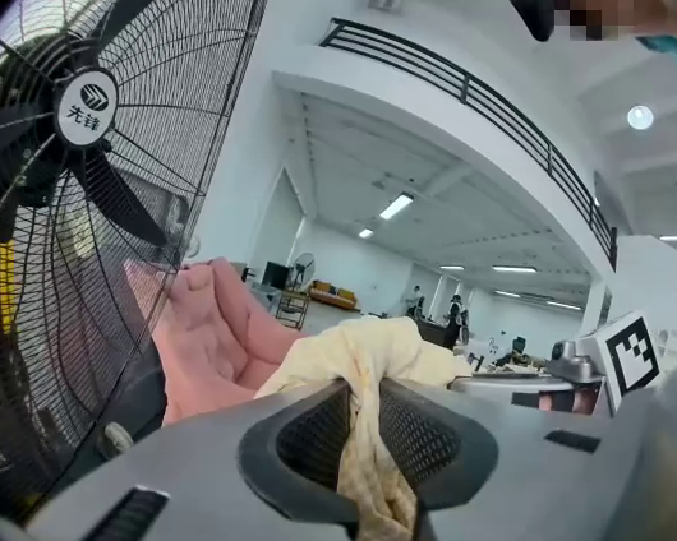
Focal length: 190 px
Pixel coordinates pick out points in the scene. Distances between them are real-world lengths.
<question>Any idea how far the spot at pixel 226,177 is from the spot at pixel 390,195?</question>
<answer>286.2 centimetres</answer>
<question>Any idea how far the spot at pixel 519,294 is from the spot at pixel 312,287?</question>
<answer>652.0 centimetres</answer>
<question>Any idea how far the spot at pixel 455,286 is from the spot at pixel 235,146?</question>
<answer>627.9 centimetres</answer>
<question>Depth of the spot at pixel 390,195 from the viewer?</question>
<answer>348.1 centimetres</answer>
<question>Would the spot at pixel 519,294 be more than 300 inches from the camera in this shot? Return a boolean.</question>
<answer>false</answer>
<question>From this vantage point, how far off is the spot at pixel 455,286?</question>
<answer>544.9 centimetres</answer>
